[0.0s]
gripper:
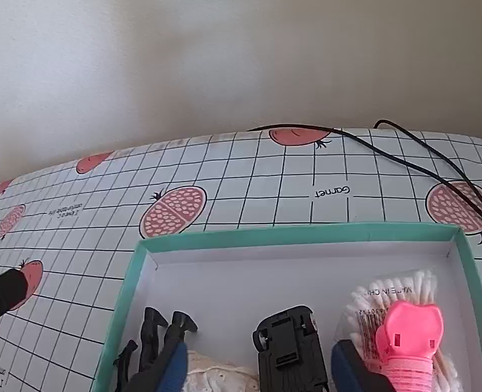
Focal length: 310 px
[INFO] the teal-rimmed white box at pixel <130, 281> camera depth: 20.0 centimetres
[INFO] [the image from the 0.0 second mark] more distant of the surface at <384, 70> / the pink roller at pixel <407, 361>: the surface at <384, 70>
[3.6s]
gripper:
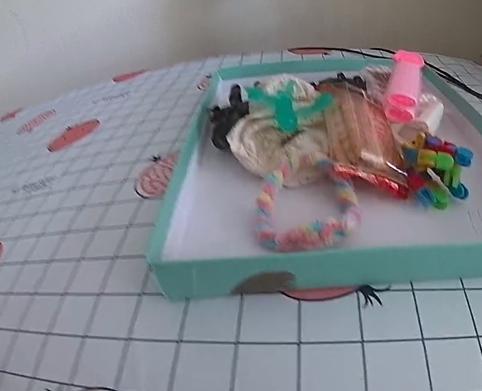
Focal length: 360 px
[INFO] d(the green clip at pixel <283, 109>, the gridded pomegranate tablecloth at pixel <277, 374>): 18.1 centimetres
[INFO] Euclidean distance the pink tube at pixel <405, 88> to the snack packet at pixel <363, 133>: 5.8 centimetres
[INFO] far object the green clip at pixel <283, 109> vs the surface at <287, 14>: the surface at <287, 14>
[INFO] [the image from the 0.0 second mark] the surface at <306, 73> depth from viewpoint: 34.7 centimetres
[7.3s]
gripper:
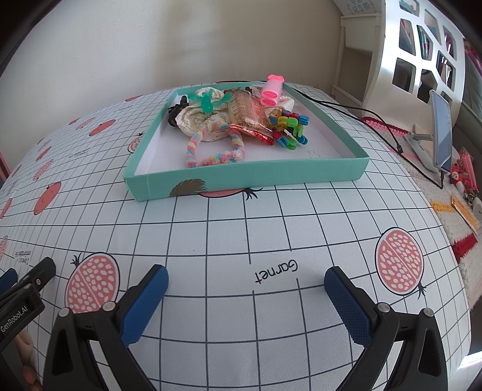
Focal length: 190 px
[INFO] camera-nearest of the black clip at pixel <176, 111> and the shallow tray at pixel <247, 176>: the shallow tray
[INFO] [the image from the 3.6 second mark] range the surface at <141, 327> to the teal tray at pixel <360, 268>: 11.3 centimetres
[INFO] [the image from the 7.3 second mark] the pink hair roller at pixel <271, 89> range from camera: 21.7 centimetres
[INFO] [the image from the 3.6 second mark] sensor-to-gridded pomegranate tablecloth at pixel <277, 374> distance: 14.0 centimetres
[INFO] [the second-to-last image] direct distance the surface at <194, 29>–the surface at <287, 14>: 15.8 centimetres
